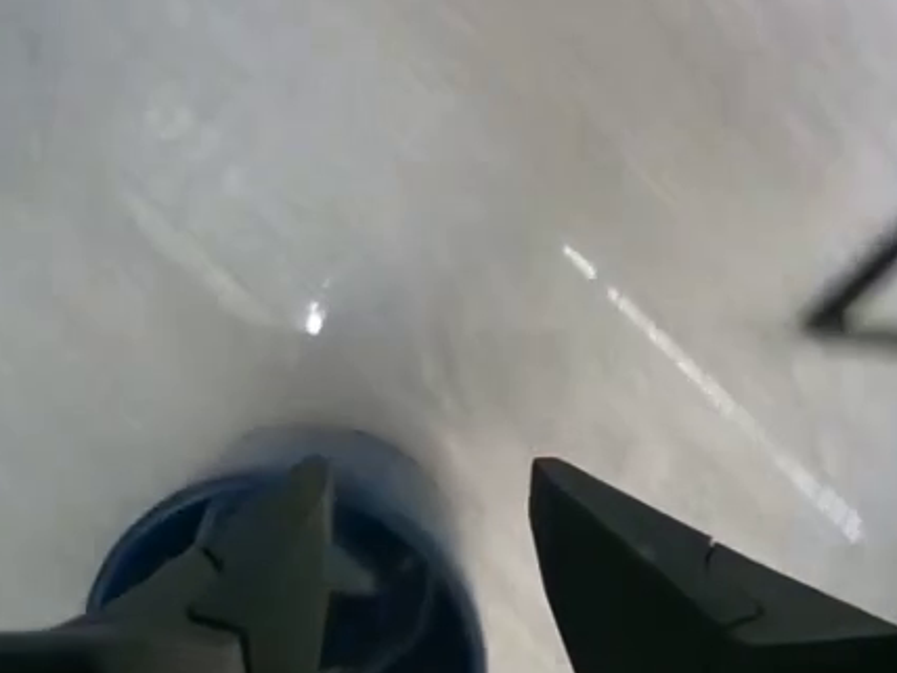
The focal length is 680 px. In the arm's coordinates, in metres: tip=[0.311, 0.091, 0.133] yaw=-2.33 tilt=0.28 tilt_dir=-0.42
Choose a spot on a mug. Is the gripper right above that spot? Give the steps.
Mug: at (401, 581)
Where the gripper would land: (452, 388)
Offset right in the picture ≈ -0.017 m
Offset up in the picture ≈ -0.065 m
Picture right, in the arm's axes = (cos(yaw), sin(yaw)) = (cos(-2.33), sin(-2.33)) = (-0.688, -0.725)
Picture up, in the arm's axes = (-sin(yaw), cos(yaw)) = (0.725, -0.688)
Move = offset right · picture right + offset up · picture up = -0.017 · (-0.688, -0.725) + (-0.065) · (0.725, -0.688) = (-0.035, 0.057) m
Target = tip + move = (0.311, 0.091) + (-0.035, 0.057) = (0.276, 0.148) m
Distance to move = √((-0.035)² + 0.057²) = 0.067 m
Lined up (within 0.02 m)? 0.067 ≥ 0.02, so no
